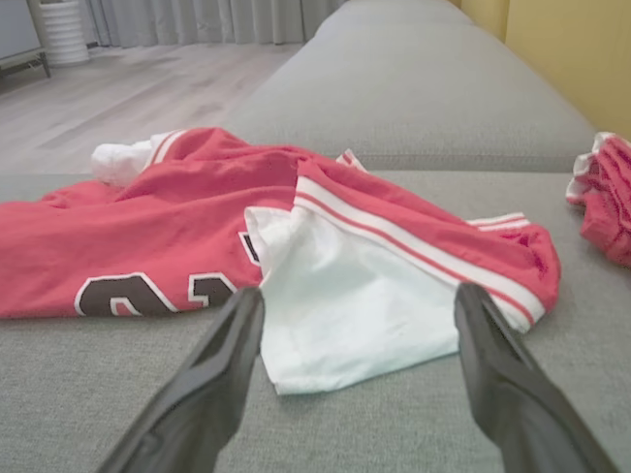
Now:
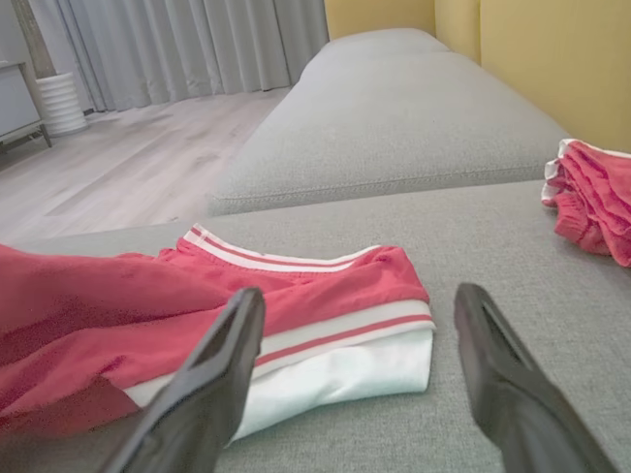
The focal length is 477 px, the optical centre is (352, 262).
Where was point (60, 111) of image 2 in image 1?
[62, 41]
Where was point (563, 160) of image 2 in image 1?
[599, 156]
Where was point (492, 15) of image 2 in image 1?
out of view
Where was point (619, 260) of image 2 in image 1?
out of view
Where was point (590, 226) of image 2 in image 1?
[622, 234]
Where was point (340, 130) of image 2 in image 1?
[353, 94]
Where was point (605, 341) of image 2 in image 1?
[629, 368]
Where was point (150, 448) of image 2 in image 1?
on the gripper
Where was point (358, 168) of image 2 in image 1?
[367, 137]
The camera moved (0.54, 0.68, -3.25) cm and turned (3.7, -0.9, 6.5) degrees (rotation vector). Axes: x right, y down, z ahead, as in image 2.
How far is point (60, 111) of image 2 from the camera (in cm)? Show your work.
In image 1: (62, 41)
Lens distortion: small
Without the rotation = (62, 41) rotated by (-3.7, 0.9, -6.5) degrees = (59, 111)
Parallax in x = 59 − 60 = -1 px, too small to triangulate
Estimated depth ≈ 301.2 cm
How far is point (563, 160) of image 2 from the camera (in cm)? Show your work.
In image 1: (599, 156)
Lens distortion: small
Without the rotation = (599, 156) rotated by (-3.7, 0.9, -6.5) degrees = (593, 160)
Parallax in x = 593 − 563 = 30 px
Pixels from centre = 593 − 352 = 241 px
Depth = (focal length × move right − pixels from centre × move ahead) / parallax = (477 × 0.54 − 241 × (-3.25)) / 30 = (257.58 − (-783.25)) / 30 = 1040.83 / 30 = 34.7 cm
